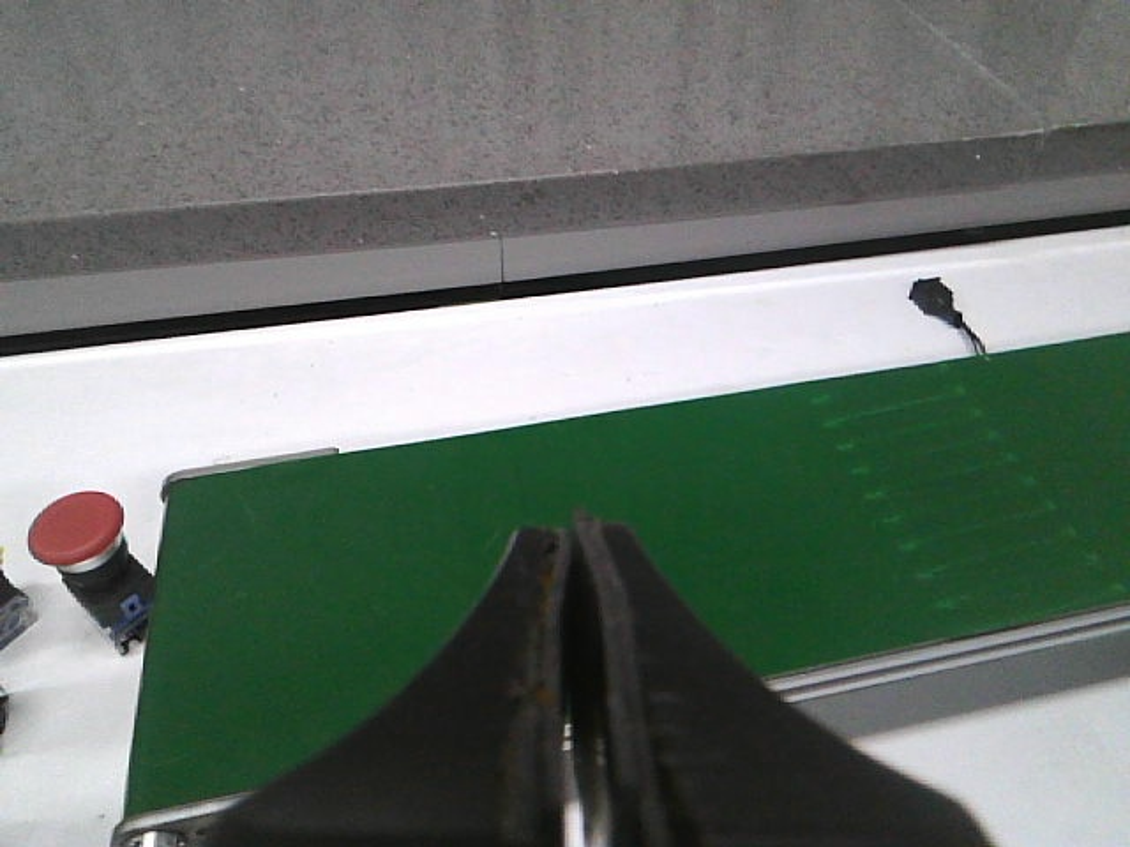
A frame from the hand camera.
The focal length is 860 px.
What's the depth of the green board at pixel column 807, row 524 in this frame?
Roughly 38.3 cm
